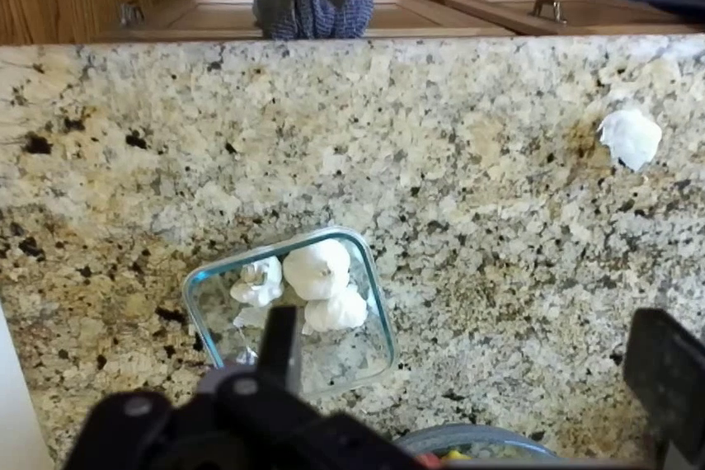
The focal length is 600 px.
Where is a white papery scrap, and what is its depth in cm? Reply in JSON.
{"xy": [632, 138], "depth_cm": 54.3}
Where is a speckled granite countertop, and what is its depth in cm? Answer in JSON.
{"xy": [505, 230], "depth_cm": 58.5}
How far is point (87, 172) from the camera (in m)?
0.513
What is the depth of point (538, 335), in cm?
65.0
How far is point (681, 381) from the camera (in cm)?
13.5
